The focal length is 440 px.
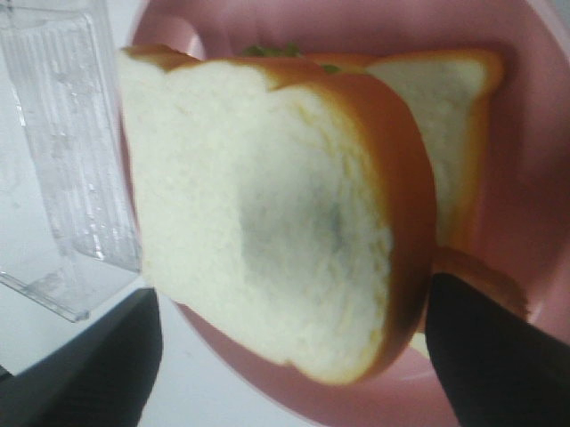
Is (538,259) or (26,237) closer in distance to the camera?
(538,259)

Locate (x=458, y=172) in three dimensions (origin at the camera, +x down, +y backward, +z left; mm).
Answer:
(-8, -138, -53)

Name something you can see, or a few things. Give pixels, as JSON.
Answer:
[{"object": "top slice", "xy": [267, 230]}]

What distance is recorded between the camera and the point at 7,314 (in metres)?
0.522

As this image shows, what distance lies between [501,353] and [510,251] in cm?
7.6

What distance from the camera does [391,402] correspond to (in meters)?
0.189

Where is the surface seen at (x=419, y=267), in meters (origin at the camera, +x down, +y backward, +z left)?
(0.018, -0.111, -0.034)

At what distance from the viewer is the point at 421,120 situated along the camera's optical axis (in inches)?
5.41

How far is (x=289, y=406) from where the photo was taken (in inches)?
8.32

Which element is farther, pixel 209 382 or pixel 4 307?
pixel 4 307

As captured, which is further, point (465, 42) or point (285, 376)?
point (285, 376)

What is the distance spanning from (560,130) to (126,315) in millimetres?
120

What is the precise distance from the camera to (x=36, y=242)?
0.385 meters

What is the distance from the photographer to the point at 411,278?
0.109 metres

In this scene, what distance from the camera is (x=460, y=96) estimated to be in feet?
0.424

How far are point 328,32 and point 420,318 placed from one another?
0.354 ft

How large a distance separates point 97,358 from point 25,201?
1.116ft

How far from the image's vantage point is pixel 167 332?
318 mm
